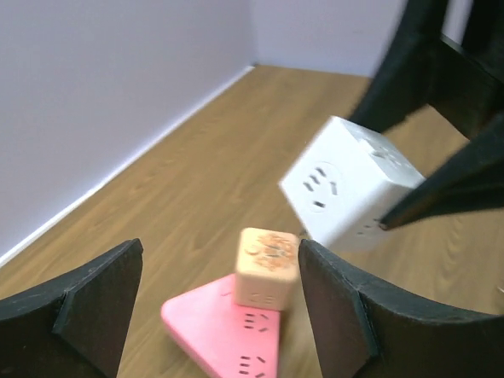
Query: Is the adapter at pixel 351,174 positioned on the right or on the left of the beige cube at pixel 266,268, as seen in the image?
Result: Right
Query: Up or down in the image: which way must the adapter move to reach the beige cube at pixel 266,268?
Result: Down
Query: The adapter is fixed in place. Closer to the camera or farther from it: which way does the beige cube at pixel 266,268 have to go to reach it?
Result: Closer
